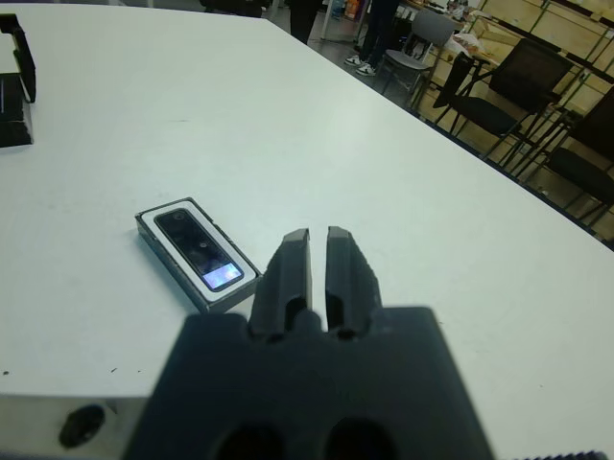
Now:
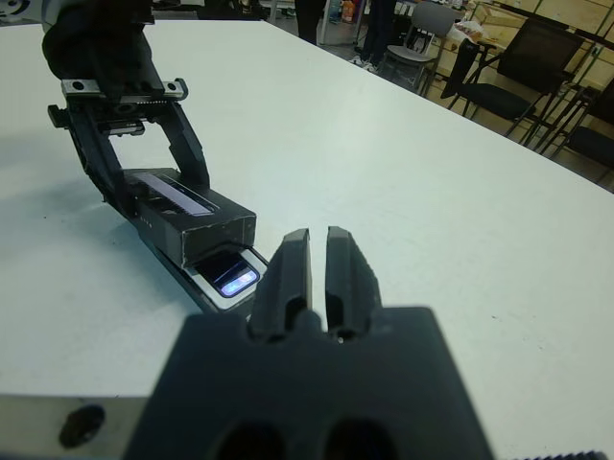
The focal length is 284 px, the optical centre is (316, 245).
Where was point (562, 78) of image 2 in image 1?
[549, 99]
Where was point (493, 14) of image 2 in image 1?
[491, 30]
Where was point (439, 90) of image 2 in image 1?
[433, 99]
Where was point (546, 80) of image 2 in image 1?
[534, 99]
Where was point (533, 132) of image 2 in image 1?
[517, 149]
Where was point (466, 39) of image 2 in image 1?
[462, 52]
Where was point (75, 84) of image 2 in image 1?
moved
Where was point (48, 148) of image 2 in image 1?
[49, 137]
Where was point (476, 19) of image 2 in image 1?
[474, 33]
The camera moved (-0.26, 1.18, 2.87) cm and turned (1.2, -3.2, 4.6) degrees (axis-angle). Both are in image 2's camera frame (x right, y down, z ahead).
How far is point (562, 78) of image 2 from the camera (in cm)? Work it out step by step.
Same point in image 1: (549, 99)
Lens distortion: too large to triangulate
Depth ≈ 189.1 cm
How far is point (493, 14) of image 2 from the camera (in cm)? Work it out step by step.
Same point in image 1: (491, 30)
Lens distortion: too large to triangulate
Depth ≈ 227.8 cm
